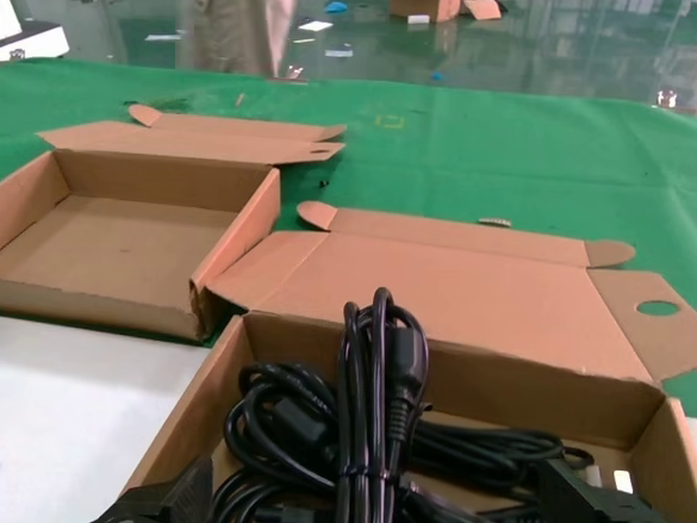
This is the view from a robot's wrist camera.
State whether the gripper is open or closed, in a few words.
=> It appears open.
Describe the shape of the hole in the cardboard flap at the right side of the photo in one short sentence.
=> The hole looks oval.
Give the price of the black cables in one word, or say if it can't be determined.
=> Unknown
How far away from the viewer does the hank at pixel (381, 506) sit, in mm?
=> 178 mm.
